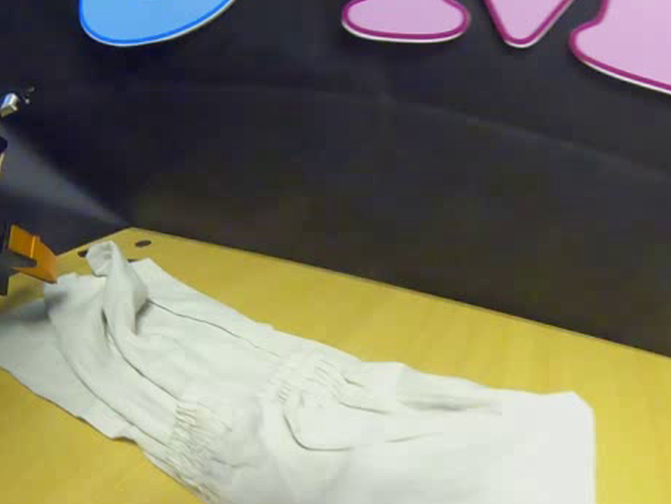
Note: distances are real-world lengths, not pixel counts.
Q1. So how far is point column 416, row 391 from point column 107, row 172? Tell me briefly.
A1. Best guess: 62 cm.

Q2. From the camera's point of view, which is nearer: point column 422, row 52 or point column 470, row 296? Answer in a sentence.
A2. It looks like point column 422, row 52 is nearer.

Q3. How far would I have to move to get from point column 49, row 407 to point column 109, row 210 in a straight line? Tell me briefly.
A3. Estimated: 49 cm.

